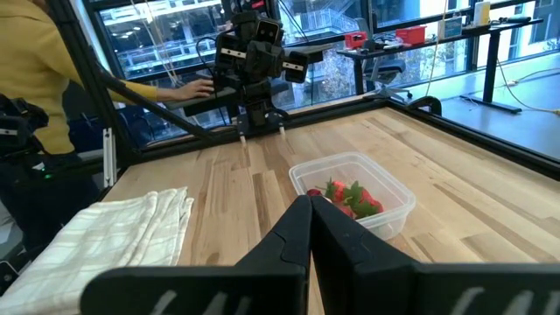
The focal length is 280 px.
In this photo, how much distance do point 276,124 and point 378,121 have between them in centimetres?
26.5

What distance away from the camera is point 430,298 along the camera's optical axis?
35mm

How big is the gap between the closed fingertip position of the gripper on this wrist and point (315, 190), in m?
0.346

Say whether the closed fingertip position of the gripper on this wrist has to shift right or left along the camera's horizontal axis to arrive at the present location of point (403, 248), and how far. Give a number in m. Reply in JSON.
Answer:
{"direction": "right", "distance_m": 0.127}

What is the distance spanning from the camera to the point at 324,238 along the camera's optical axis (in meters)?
0.078

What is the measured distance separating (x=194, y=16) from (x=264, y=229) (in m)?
3.181

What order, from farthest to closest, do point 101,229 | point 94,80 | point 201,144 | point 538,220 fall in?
point 201,144
point 94,80
point 101,229
point 538,220

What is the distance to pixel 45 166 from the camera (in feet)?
2.273

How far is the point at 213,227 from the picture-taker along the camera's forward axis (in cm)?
43.0

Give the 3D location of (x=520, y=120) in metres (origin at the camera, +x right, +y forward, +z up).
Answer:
(2.185, 2.605, 0.354)

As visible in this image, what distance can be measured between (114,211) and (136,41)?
125.26 inches

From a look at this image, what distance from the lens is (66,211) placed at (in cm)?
73.2

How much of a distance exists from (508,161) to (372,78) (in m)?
3.229

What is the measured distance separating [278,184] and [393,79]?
344.4 cm

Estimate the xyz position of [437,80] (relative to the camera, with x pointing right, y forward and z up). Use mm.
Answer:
(2063, 3804, 1060)

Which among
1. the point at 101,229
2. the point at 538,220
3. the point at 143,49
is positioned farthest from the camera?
the point at 143,49

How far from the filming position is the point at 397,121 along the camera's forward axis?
2.277 feet

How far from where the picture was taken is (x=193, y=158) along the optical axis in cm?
71.3

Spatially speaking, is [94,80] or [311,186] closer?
[311,186]

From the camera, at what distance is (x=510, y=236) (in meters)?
0.316

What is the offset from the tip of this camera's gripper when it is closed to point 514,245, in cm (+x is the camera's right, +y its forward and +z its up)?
(23.9, 19.5, -7.6)

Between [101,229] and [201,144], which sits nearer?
[101,229]

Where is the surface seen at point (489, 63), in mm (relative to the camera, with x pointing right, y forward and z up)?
(2223, 3050, 1035)

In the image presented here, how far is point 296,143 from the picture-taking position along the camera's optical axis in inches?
27.10

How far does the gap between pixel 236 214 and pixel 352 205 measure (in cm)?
18.4

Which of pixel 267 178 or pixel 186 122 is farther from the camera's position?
pixel 186 122

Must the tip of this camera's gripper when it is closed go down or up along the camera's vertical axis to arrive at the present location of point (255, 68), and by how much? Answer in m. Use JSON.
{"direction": "up", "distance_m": 0.197}
